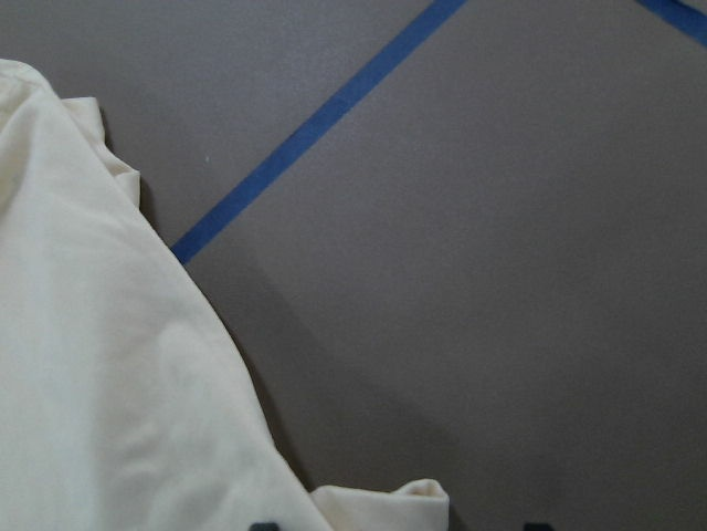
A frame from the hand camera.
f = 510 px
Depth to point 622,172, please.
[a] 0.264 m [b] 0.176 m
[b]

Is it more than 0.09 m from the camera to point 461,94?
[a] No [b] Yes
[b]

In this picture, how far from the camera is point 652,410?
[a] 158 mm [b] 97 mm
[a]

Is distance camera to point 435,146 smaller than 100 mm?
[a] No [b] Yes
[a]

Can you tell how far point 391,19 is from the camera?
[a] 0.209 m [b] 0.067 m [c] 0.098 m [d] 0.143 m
[a]

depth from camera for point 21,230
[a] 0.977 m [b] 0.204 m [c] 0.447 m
[b]

